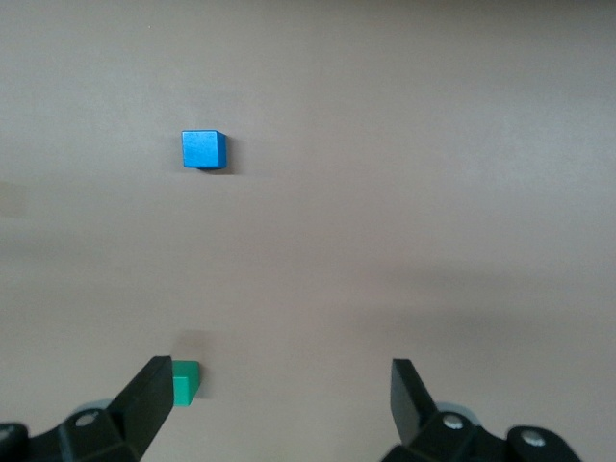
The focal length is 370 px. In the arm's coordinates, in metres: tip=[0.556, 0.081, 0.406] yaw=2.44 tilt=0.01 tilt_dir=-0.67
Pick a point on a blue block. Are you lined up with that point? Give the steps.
Blue block: pixel (204, 146)
Where the gripper would land: (304, 240)
Offset right in the image: about -0.133 m
Offset up in the image: about 0.137 m
Image right, in the arm's axes = (cos(yaw), sin(yaw)) = (cos(2.44), sin(2.44)) = (-0.764, 0.645)
Image up, in the arm's axes = (-sin(yaw), cos(yaw)) = (-0.645, -0.764)
Move = offset right * image right + offset up * image up = -0.133 * (-0.764, 0.645) + 0.137 * (-0.645, -0.764) = (0.013, -0.190) m
Target = tip + move = (0.556, 0.081) + (0.013, -0.190) = (0.569, -0.109) m
Length of the move = sqrt(0.013^2 + (-0.190)^2) = 0.190 m
Lined up (within 0.02 m)? 0.190 >= 0.02, so no
